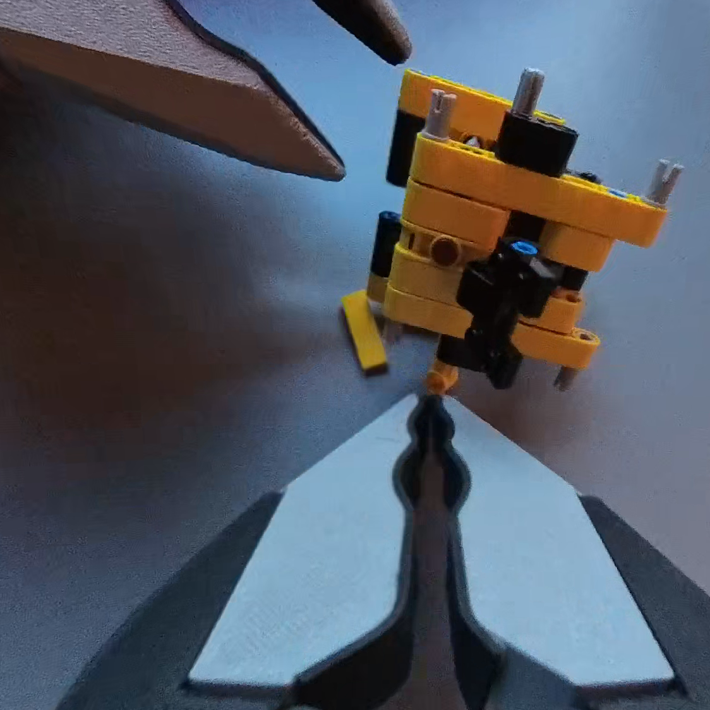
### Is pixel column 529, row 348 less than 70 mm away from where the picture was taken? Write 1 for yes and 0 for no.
0

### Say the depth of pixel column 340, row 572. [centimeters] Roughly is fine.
The depth is 8 cm.

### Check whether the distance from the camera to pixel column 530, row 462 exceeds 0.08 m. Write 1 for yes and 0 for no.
1

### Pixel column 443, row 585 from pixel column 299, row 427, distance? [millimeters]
~63 mm

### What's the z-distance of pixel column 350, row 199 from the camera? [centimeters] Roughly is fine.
Depth: 18 cm.

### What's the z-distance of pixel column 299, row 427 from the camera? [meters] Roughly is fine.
0.15 m.

